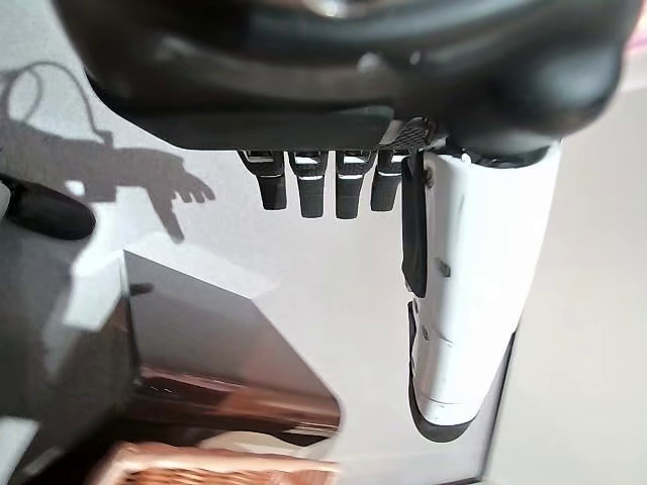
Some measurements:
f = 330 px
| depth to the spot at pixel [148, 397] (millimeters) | 286 |
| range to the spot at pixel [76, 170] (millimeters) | 584 |
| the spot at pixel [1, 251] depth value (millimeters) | 535 |
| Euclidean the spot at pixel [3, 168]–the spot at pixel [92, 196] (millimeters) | 124 |
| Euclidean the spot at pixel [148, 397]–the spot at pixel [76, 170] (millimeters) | 493 |
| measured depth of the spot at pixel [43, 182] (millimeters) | 556 |
